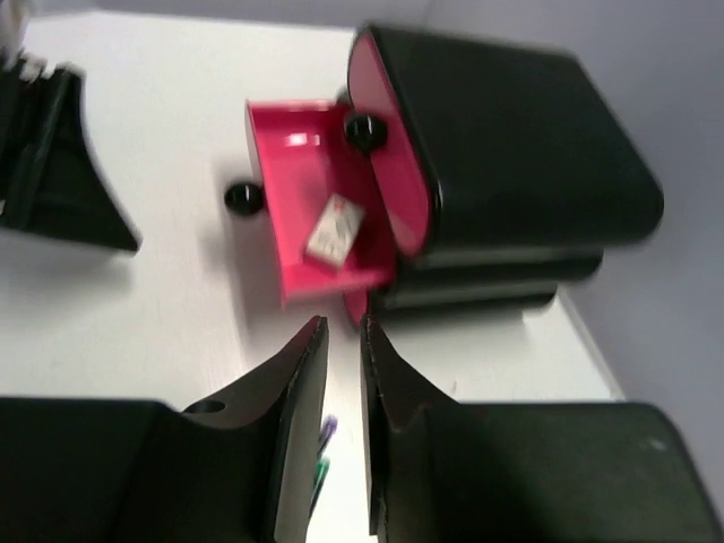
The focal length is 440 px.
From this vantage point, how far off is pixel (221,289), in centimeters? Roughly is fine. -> ~38 cm
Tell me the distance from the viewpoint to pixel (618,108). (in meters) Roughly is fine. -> ~0.43 m
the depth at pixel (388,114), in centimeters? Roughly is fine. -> ~29 cm
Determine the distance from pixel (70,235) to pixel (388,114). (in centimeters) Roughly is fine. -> ~22 cm
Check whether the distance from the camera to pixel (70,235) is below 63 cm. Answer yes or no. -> yes
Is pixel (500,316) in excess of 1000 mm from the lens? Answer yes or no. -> no
